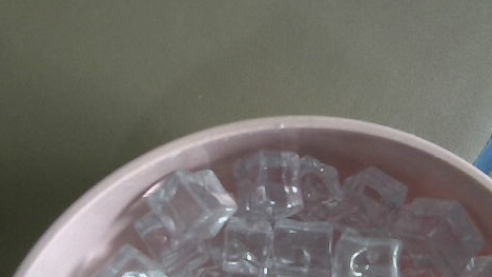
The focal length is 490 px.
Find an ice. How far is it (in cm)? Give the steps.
Position in the image: (302, 243)
Opposite edges: (272, 246), (330, 251)
Span in pixels = sqrt((330 - 272)^2 + (251 - 246)^2) = 58 px
Real span ≈ 2.4 cm
Depth = focal length * real span / span in pixels = 490 * 2.4 / 58 = 20.3 cm
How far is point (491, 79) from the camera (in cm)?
25.3
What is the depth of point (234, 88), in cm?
24.0
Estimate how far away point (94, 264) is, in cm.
19.6
